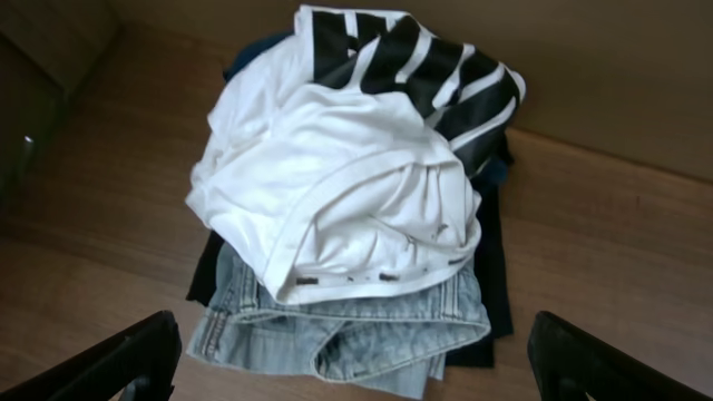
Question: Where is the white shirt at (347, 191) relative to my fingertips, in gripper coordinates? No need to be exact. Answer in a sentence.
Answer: It's 6mm left, 21mm down and 134mm forward in the gripper's frame.

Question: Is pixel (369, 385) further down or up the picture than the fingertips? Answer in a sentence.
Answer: In the picture, pixel (369, 385) appears further down.

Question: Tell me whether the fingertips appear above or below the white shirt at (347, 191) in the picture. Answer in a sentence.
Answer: In the picture, the fingertips are below the white shirt at (347, 191).

